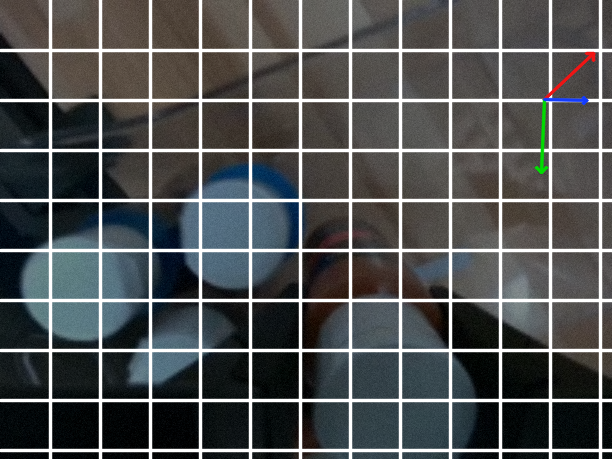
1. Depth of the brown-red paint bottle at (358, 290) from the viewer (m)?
approx. 0.085 metres
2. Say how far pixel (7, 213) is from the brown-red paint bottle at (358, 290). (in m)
approx. 0.192 metres
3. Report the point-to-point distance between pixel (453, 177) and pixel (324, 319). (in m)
approx. 0.143 metres
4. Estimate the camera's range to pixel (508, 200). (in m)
approx. 0.203 metres
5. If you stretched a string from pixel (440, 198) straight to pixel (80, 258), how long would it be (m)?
approx. 0.159 metres
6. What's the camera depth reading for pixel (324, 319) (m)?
approx. 0.084 metres
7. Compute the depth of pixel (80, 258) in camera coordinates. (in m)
approx. 0.102 metres
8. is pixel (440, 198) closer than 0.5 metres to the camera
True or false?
true
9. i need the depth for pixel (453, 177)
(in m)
approx. 0.201 metres
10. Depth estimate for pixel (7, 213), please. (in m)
approx. 0.201 metres
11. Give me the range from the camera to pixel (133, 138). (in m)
approx. 0.197 metres
